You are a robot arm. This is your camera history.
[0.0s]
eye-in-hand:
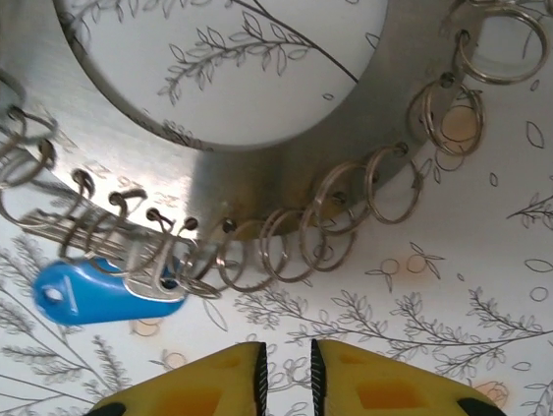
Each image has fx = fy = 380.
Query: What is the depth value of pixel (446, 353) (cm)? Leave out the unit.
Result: 13.7
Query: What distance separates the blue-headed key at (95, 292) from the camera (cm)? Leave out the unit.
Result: 12.2
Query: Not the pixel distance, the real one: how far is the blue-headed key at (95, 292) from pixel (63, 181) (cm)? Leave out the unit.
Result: 3.6
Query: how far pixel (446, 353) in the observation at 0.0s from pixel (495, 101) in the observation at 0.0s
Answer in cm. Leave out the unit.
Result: 8.8
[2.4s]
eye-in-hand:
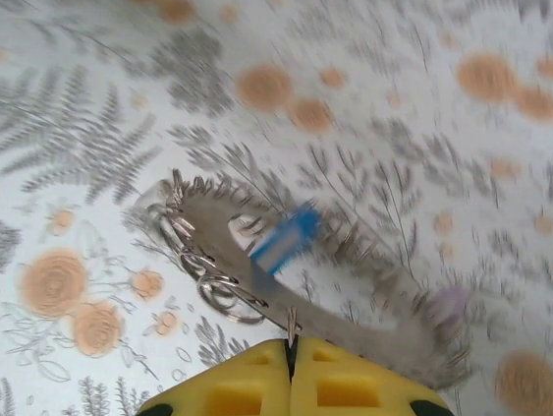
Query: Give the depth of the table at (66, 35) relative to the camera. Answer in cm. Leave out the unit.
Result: 30.8
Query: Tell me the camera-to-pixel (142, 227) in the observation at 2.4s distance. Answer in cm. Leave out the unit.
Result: 25.2
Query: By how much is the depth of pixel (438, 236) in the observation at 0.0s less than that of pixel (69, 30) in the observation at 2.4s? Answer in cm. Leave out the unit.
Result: 18.5
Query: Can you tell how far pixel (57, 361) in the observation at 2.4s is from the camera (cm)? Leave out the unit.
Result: 22.3
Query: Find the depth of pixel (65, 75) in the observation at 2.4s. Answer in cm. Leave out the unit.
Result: 29.4
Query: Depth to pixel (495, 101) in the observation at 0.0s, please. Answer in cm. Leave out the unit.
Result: 11.2
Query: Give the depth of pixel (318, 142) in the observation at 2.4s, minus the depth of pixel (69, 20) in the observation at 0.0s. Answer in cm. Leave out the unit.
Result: 17.2
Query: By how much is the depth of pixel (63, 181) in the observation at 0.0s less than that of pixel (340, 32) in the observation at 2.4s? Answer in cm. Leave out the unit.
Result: 19.5
